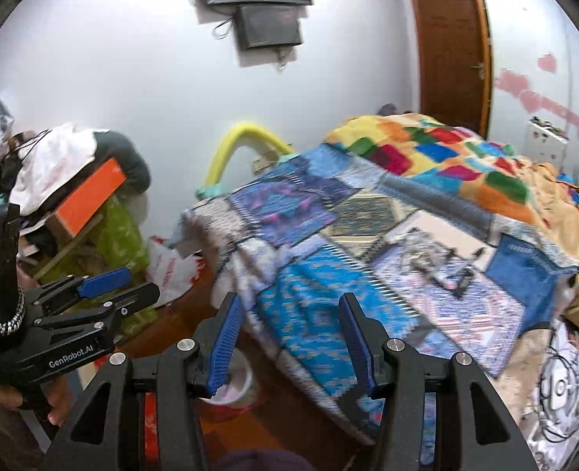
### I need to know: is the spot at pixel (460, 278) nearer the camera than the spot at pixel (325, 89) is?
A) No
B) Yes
B

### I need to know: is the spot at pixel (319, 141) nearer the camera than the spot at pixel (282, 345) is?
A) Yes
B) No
B

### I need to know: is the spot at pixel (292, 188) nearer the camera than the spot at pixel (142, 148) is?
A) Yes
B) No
A

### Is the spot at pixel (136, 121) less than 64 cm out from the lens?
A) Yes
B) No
B

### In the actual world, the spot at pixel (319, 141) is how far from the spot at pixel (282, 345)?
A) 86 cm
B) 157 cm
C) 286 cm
B

